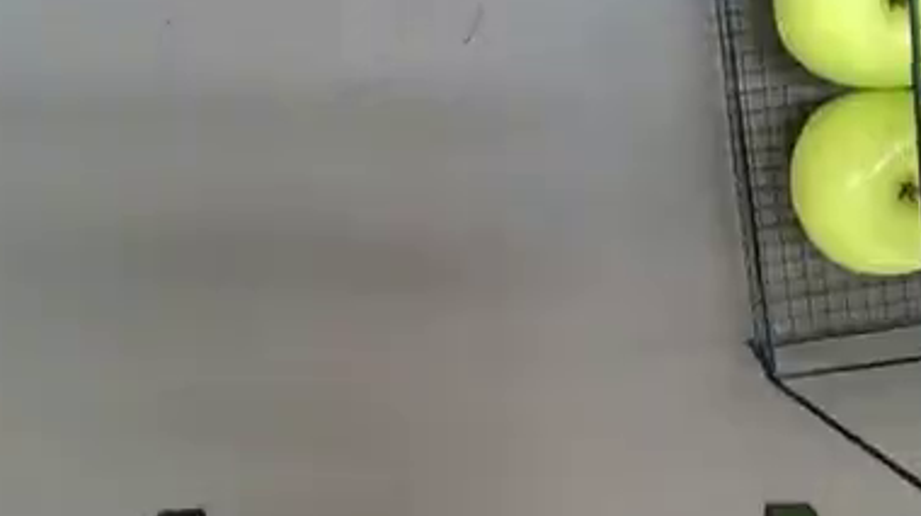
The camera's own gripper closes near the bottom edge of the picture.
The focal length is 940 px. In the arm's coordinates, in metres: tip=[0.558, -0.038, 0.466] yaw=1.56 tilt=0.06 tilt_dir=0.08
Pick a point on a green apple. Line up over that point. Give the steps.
Green apple: at (861, 197)
Going straight down, the gripper lands at: (533, 146)
Gap right in the picture ≈ 0.181 m
Gap up in the picture ≈ -0.019 m
Picture right, in the arm's axes = (cos(yaw), sin(yaw)) = (cos(1.56), sin(1.56)) = (0.011, 1.000)
Picture up, in the arm's axes = (-sin(yaw), cos(yaw)) = (-1.000, 0.011)
Move = gap right × picture right + gap up × picture up = 0.181 × (0.011, 1.000) + (-0.019) × (-1.000, 0.011) = (0.021, 0.181) m
New position = tip + move = (0.558, -0.038) + (0.021, 0.181) = (0.579, 0.143) m
Length of the move = √(0.021² + 0.181²) = 0.182 m
Lined up already (within 0.02 m)? 0.182 ≥ 0.02, so no
